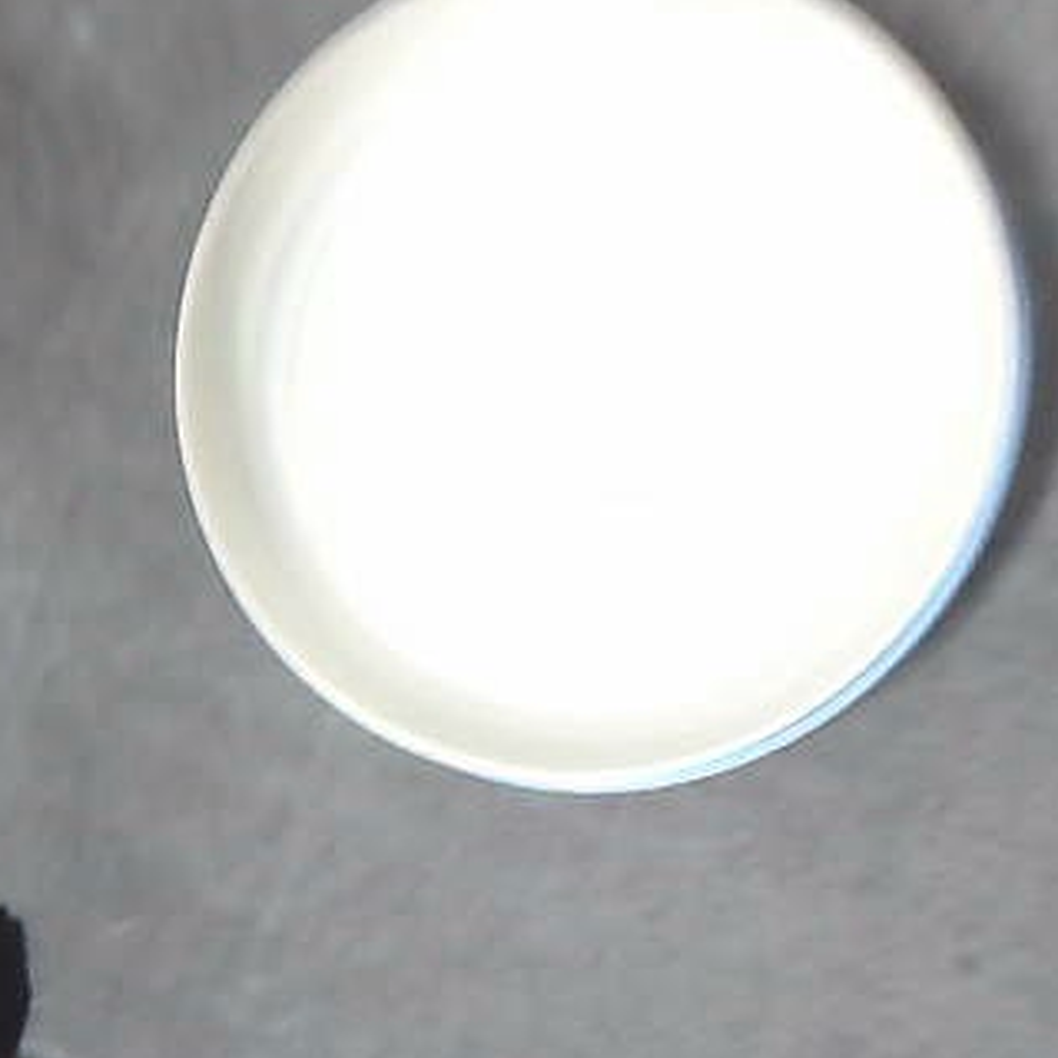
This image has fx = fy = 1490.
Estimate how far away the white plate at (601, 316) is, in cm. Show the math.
Actual span ≈ 21.4 cm
Edge pixels: (180, 359), (1023, 359)
Span in pixels = 1023 - 180 = 843 px
Depth = focal length * actual span / span in pixels = 1490 * 21.4 / 843 = 37.8 cm
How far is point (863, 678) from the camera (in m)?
0.330
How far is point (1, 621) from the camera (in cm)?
43.1
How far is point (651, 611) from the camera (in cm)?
36.7
